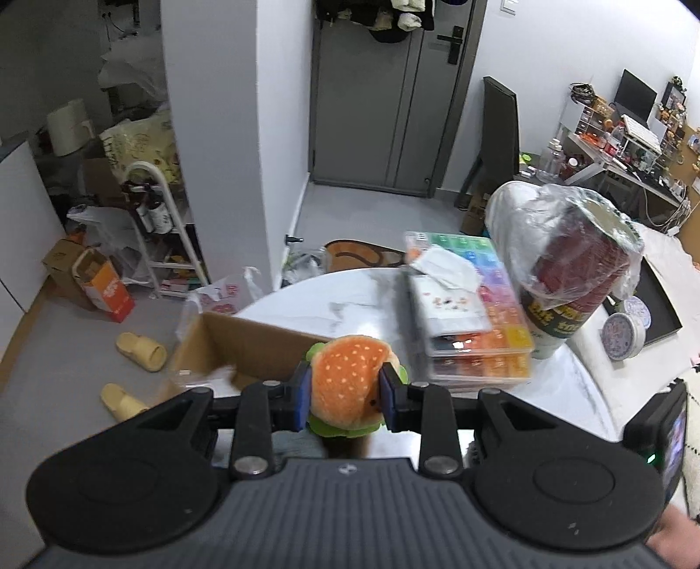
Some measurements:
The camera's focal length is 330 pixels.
Q: How much distance separates the camera from the surface at [202, 61]?
A: 57.2cm
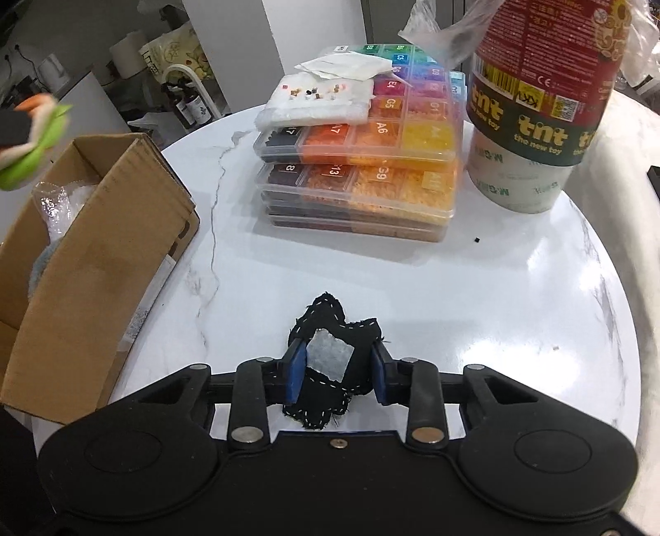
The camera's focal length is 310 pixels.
Q: How much distance separates the camera from the surface at [137, 167]?
A: 15.6cm
